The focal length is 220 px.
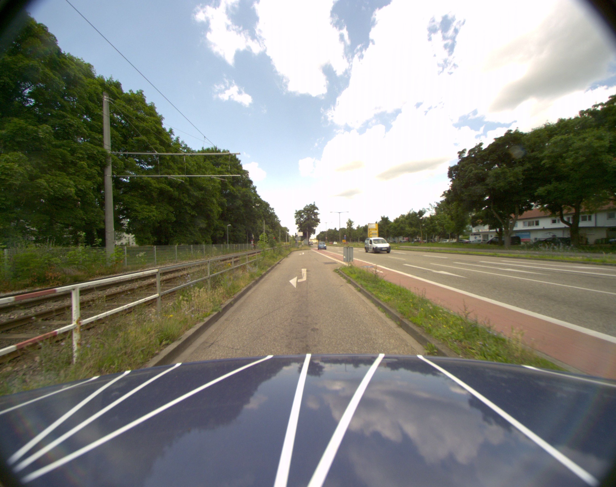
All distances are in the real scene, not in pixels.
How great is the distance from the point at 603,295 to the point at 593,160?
17742 millimetres

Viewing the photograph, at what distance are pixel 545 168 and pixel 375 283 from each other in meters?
26.7

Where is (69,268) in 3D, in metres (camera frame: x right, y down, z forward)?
(-10.44, 0.99, 9.41)

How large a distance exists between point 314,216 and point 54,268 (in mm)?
56266

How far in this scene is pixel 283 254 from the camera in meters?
22.5

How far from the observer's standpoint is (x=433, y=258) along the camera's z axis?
1600 centimetres

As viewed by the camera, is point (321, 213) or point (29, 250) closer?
point (29, 250)

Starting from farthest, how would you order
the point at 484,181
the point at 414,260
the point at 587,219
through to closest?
the point at 587,219 > the point at 484,181 > the point at 414,260

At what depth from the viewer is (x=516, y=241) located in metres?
36.8

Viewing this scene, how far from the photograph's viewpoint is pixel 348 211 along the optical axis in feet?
210

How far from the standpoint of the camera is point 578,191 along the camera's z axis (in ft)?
58.2

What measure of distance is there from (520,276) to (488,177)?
2133 cm

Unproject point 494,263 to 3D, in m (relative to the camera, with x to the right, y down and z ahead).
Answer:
(10.46, 0.99, 12.21)

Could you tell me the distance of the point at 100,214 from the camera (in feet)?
47.2

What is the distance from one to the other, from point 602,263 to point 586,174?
11.8 metres

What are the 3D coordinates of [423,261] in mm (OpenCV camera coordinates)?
(7597, 1052, 14376)

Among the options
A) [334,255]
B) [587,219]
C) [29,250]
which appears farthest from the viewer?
[587,219]

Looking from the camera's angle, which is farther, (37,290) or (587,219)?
(587,219)

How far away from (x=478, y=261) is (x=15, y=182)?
23832 millimetres

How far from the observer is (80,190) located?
12.0m

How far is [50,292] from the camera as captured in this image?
7.95 metres

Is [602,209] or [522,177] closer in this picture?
[522,177]

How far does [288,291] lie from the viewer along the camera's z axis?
24.7 feet
